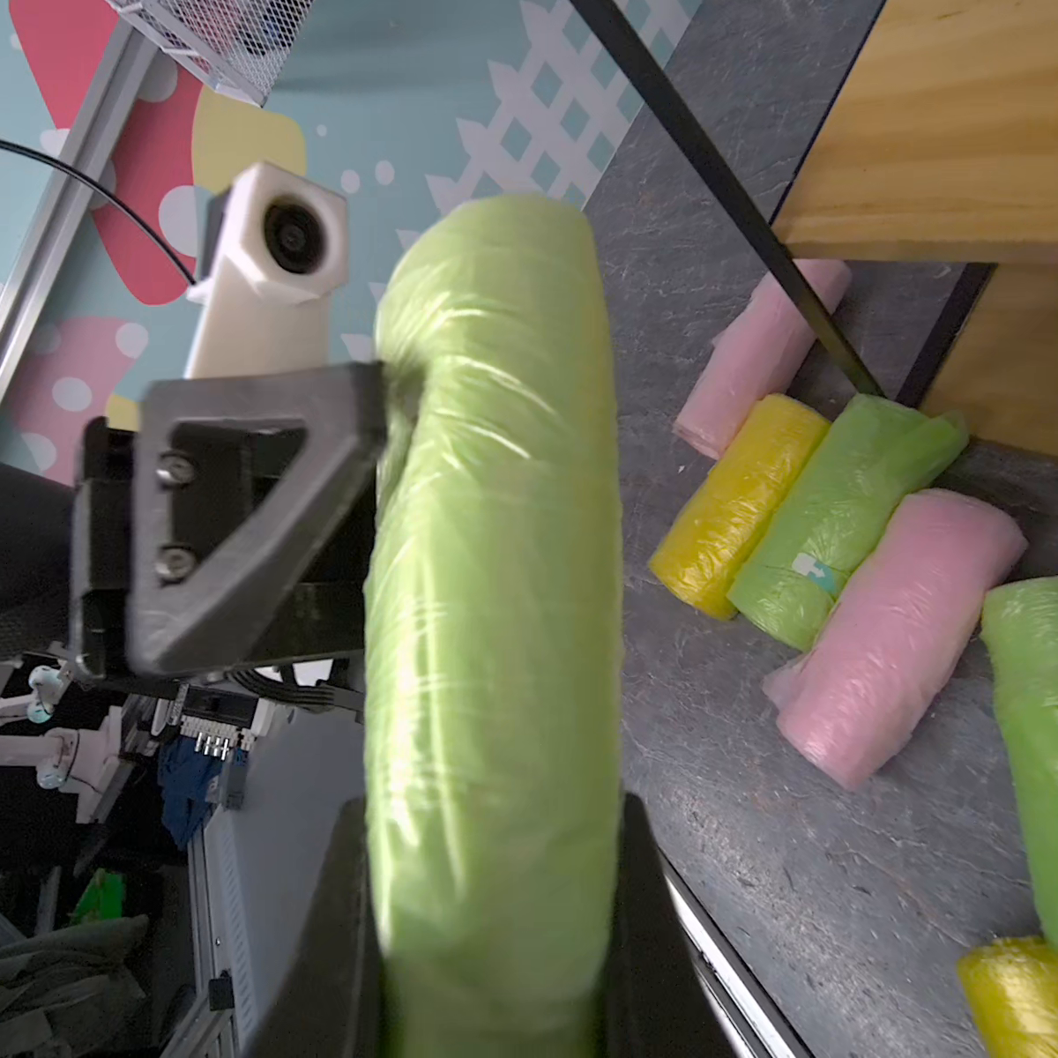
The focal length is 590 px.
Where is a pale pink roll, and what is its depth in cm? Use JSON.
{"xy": [852, 696], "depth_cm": 28.3}
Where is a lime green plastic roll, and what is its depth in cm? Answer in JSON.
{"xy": [510, 468], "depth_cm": 8.3}
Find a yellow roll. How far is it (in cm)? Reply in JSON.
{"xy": [711, 541], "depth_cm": 37.4}
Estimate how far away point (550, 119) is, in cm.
66.0
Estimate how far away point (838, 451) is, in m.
0.33
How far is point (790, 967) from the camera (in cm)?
30.6
